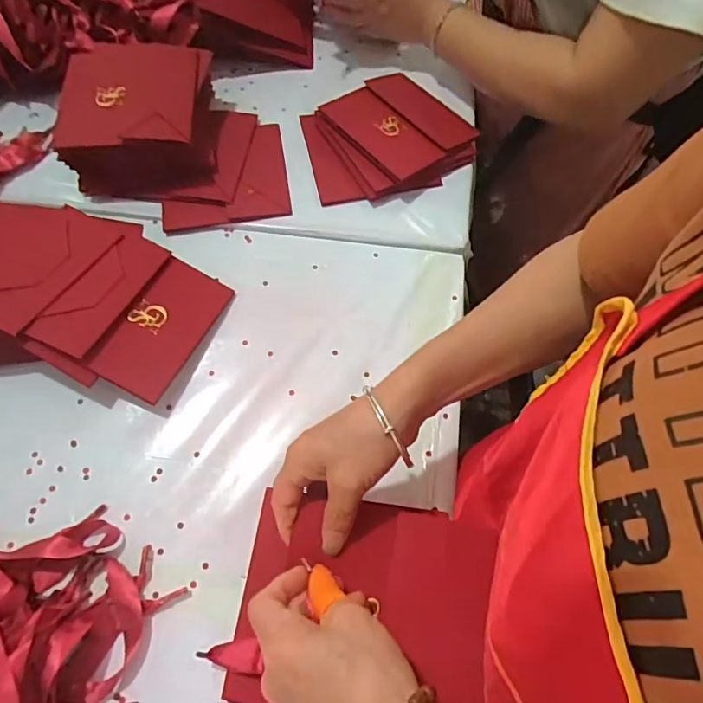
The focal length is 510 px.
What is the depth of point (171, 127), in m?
0.515
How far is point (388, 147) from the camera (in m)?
0.564
